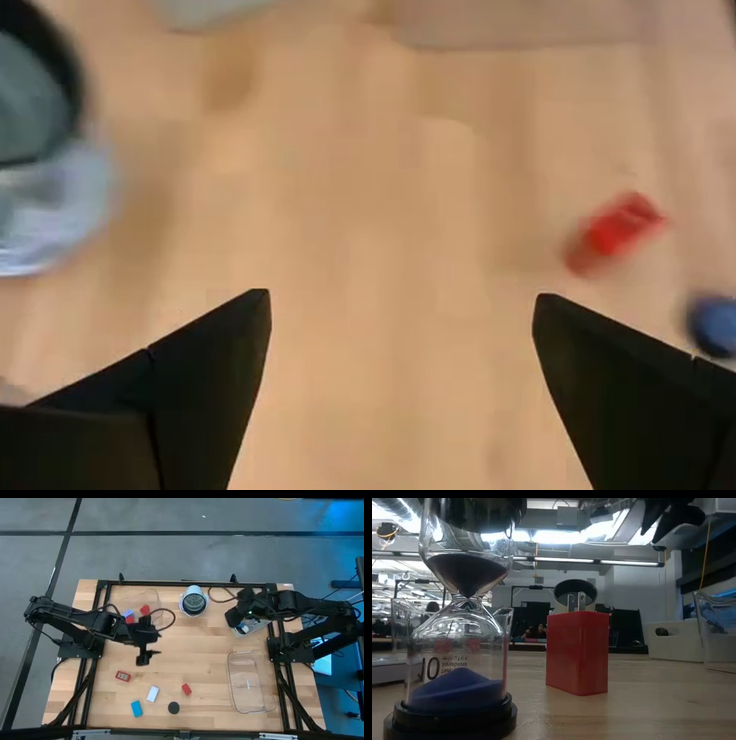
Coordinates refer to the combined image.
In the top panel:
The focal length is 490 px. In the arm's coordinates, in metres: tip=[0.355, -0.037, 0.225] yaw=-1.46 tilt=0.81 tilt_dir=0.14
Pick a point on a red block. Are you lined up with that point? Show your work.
Red block: pixel (616, 231)
Spot straight below the gripper: (384, 413)
Error right in the image ≈ 0.146 m
Error up in the image ≈ 0.099 m
Image right, in the arm's axes = (cos(yaw), sin(yaw)) = (cos(-1.46), sin(-1.46)) = (0.111, -0.994)
Image up, in the arm's axes = (-sin(yaw), cos(yaw)) = (0.994, 0.111)
Move = error right × image right + error up × image up = 0.146 × (0.111, -0.994) + 0.099 × (0.994, 0.111) = (0.115, -0.134) m
Goal = tip + move = (0.355, -0.037) + (0.115, -0.134) = (0.470, -0.171) m
Length of the move = √(0.115² + (-0.134)²) = 0.177 m
Lined up (within 0.02 m)? 0.177 ≥ 0.02, so no
